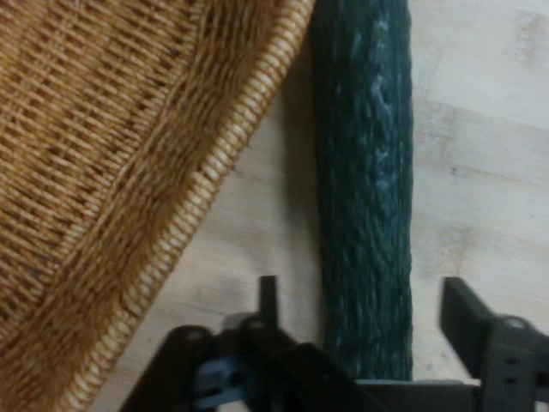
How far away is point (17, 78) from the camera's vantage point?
0.22 m

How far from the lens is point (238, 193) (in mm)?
224

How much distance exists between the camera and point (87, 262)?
8.42 inches

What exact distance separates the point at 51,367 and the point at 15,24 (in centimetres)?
14.2

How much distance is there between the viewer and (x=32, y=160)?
0.22 meters

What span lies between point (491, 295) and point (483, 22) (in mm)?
117

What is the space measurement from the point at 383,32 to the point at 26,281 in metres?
0.17

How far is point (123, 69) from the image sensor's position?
219 millimetres

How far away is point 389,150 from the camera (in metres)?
0.19

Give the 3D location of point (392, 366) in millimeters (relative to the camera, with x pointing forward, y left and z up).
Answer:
(197, -44, -61)

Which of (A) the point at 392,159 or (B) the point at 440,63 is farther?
(B) the point at 440,63

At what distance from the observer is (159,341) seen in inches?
8.78

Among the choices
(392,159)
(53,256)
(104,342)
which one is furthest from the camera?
(53,256)

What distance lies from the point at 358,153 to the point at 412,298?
73mm

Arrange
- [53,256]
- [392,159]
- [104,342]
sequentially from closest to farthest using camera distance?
[104,342] → [392,159] → [53,256]

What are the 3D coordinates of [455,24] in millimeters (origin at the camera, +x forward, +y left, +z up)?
(224, -77, 78)

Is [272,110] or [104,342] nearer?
[104,342]

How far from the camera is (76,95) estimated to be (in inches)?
8.65

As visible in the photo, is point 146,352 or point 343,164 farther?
point 146,352

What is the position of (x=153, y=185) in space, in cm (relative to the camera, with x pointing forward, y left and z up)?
(21.4, 5.0, 0.8)

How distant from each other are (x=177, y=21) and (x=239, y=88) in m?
0.08

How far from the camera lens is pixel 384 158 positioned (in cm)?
18.9

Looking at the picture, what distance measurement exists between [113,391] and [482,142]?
190mm
